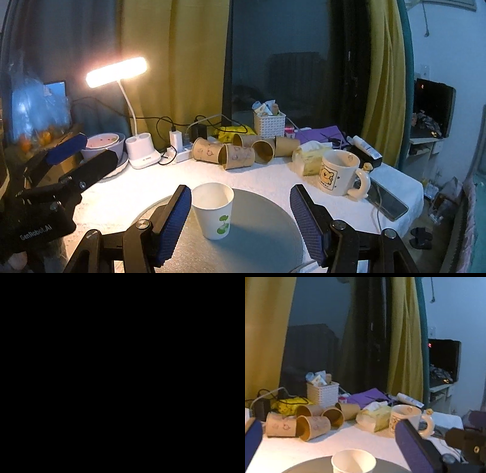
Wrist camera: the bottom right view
further back: the spot at (369,438) or the spot at (444,362) = The spot at (444,362)
range to the spot at (400,339) = 129.0 cm
the spot at (384,453) depth estimate = 43.8 cm
